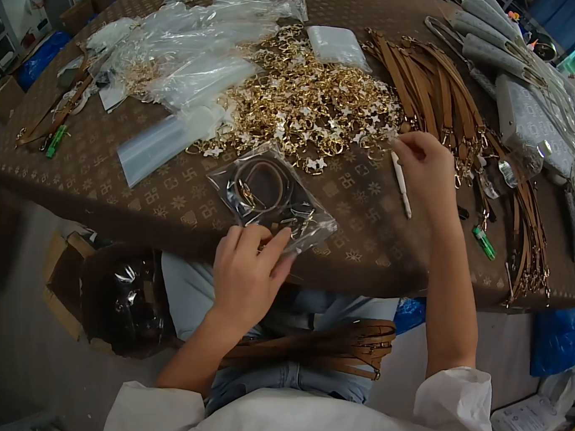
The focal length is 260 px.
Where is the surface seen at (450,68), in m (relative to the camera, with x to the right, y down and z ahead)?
(0.348, -0.329, 0.410)

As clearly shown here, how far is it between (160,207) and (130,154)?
0.392ft

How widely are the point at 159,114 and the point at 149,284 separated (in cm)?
42.2

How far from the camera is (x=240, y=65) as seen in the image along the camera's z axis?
1.367ft

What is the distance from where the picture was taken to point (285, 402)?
0.226m

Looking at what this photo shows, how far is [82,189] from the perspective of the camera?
1.079 ft

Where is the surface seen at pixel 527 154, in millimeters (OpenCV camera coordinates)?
(419, -115, 295)

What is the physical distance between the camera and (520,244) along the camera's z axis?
0.367 metres

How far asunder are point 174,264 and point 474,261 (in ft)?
1.949

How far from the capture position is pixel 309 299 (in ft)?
2.289

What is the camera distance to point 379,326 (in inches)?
18.61

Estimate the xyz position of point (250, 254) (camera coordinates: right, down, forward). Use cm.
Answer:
(-3.9, 4.1, 26.7)

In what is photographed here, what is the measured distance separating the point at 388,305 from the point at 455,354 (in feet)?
0.864

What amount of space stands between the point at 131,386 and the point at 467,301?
1.393ft

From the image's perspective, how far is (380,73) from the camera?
0.486 m

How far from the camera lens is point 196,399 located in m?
0.242

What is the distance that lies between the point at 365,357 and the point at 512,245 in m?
0.392

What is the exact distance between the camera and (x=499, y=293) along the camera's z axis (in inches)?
13.87
